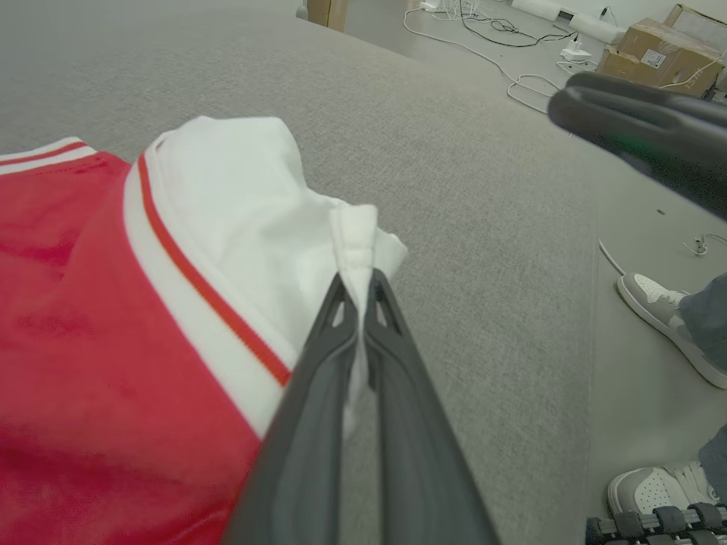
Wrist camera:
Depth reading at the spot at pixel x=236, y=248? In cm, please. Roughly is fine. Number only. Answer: 12
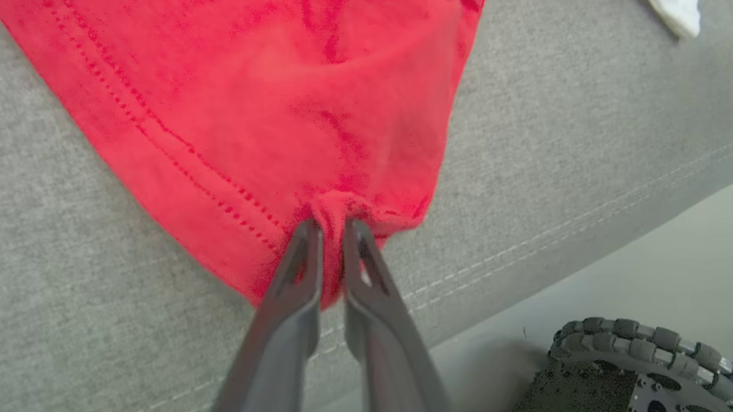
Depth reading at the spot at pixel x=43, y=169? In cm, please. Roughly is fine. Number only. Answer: 10
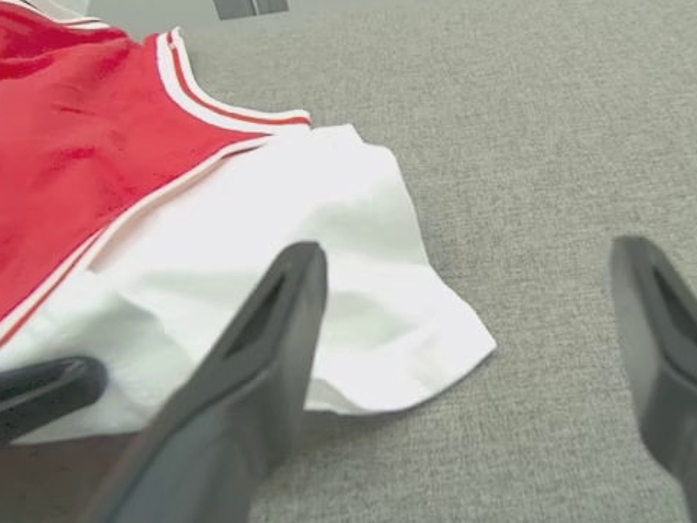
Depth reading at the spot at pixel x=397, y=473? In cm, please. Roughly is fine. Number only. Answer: 19
